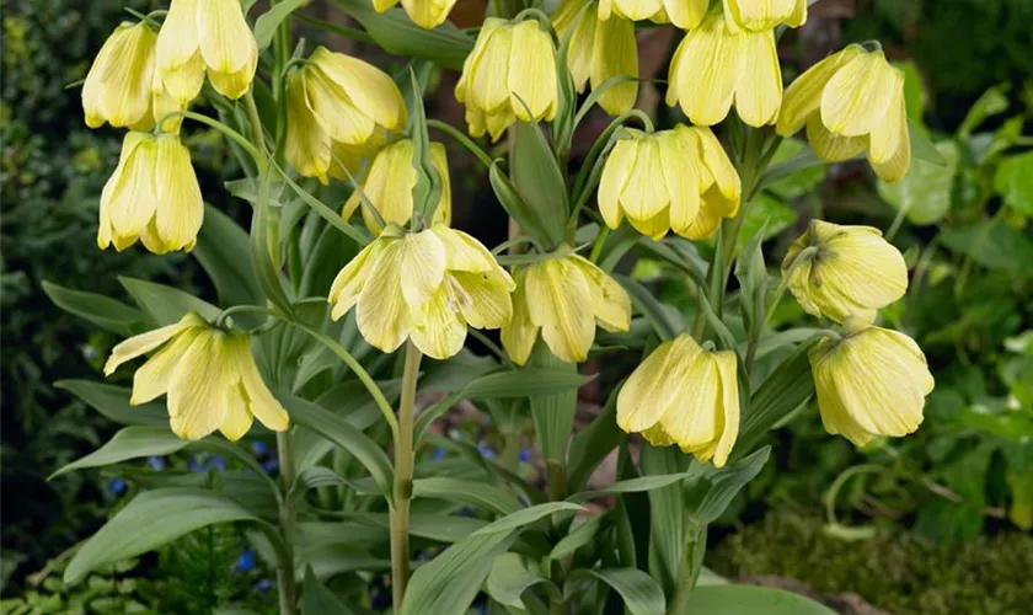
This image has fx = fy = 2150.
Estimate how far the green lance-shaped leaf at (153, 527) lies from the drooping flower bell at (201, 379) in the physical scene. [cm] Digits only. 7.1
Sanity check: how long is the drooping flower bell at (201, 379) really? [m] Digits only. 0.045
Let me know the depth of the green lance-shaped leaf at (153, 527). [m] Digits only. 0.587
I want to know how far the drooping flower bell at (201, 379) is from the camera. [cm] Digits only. 53.4
